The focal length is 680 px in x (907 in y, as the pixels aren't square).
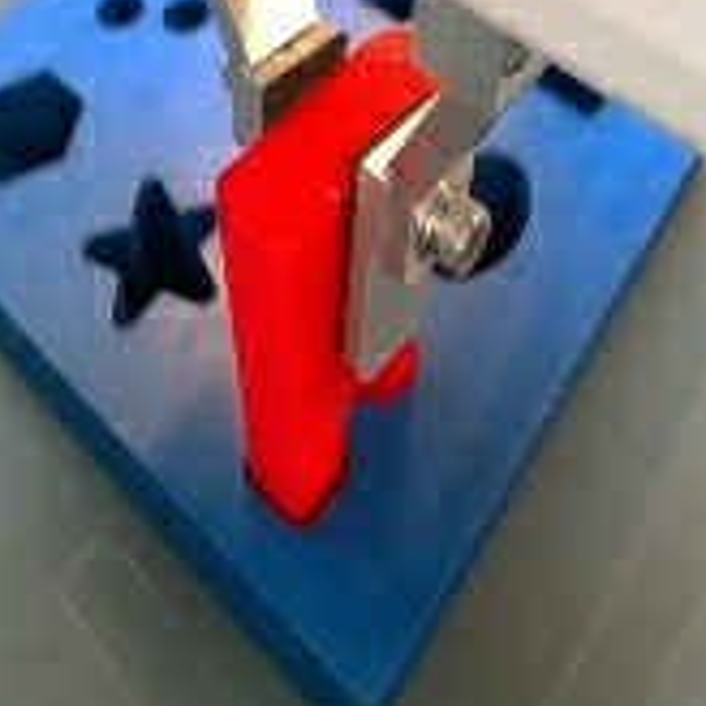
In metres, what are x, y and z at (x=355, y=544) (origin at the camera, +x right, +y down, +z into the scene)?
(0.000, 0.036, 0.166)

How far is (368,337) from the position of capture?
5.26 inches

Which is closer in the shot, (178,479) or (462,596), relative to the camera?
(178,479)

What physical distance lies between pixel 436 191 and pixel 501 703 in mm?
131

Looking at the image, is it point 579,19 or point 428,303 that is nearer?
point 579,19

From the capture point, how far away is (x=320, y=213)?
121 millimetres

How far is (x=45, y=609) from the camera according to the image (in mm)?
203

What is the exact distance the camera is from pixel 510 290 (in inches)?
7.94

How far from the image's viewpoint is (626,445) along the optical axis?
237 millimetres

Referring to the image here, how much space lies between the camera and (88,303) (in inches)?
7.69

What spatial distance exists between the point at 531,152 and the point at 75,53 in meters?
0.163

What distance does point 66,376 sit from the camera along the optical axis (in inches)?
7.24

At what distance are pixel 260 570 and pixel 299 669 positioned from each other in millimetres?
27

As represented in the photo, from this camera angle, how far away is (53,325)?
19.2cm

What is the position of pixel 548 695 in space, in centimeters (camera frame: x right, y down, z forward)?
(5.8, 7.6, 19.9)

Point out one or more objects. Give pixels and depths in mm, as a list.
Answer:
- hexagon (23, 122): 249 mm
- blue block (75, 346): 188 mm
- peg (303, 303): 126 mm

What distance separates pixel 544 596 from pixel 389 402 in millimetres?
75

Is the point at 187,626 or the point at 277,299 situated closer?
the point at 277,299
